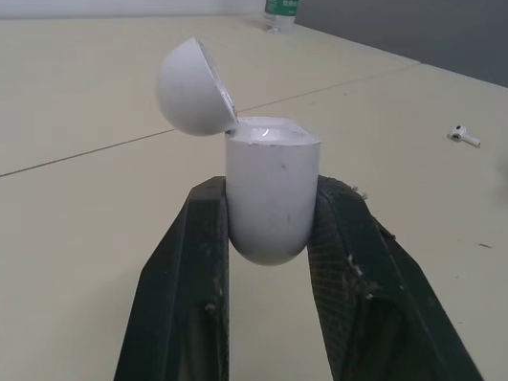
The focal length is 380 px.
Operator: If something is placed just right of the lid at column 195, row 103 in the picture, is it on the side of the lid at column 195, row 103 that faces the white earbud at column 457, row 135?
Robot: Yes
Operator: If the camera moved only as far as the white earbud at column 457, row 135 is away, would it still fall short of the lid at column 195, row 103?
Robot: No
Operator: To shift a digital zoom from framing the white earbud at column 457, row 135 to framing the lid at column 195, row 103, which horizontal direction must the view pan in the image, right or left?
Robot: Left
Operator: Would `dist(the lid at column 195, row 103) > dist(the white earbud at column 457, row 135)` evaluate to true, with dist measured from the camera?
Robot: No
